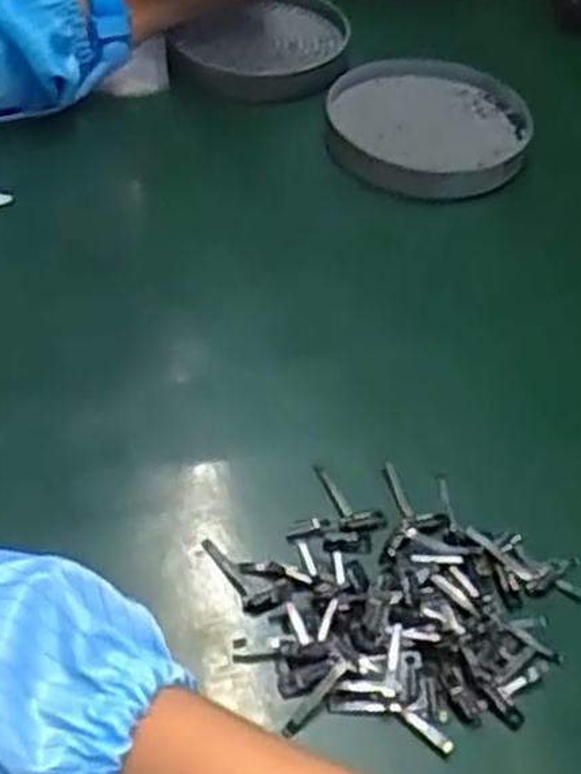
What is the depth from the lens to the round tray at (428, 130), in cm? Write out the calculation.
Edges: (325, 130), (533, 130)
True size parallel to the image plane ≈ 12.0 cm
Apparent size = 533 - 325 = 208 px
Focal length ≈ 990 px
Distance = focal length · true size / apparent size = 990 · 12.0 / 208 = 57.1 cm
